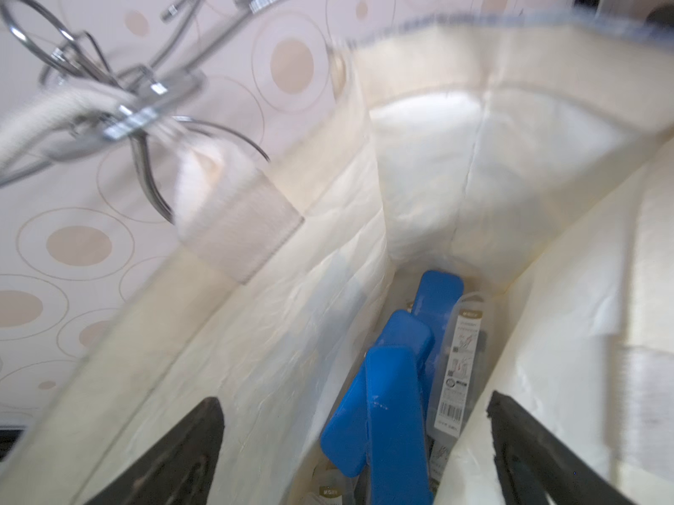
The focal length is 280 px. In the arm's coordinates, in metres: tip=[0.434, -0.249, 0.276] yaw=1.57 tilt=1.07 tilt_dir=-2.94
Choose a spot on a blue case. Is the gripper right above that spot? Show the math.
Blue case: at (397, 439)
Going straight down, the gripper lands at: (436, 432)
Error right in the image ≈ -0.033 m
Error up in the image ≈ -0.005 m
Image right, in the arm's axes = (cos(yaw), sin(yaw)) = (cos(1.57), sin(1.57)) = (0.001, 1.000)
Image up, in the arm's axes = (-sin(yaw), cos(yaw)) = (-1.000, 0.001)
Move = error right * image right + error up * image up = -0.033 * (0.001, 1.000) + (-0.005) * (-1.000, 0.001) = (0.005, -0.033) m
Target = tip + move = (0.434, -0.249) + (0.005, -0.033) = (0.439, -0.282) m
Length of the move = sqrt(0.005^2 + (-0.033)^2) = 0.033 m
Lined up (within 0.02 m)? 0.033 >= 0.02, so no
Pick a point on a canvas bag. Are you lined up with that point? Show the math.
Canvas bag: at (540, 155)
Going straight down, the gripper lands at: (436, 432)
Error right in the image ≈ 0.092 m
Error up in the image ≈ 0.106 m
Image right, in the arm's axes = (cos(yaw), sin(yaw)) = (cos(1.57), sin(1.57)) = (0.001, 1.000)
Image up, in the arm's axes = (-sin(yaw), cos(yaw)) = (-1.000, 0.001)
Move = error right * image right + error up * image up = 0.092 * (0.001, 1.000) + 0.106 * (-1.000, 0.001) = (-0.106, 0.092) m
Target = tip + move = (0.434, -0.249) + (-0.106, 0.092) = (0.328, -0.157) m
Length of the move = sqrt((-0.106)^2 + 0.092^2) = 0.140 m
Lined up (within 0.02 m)? 0.140 >= 0.02, so no
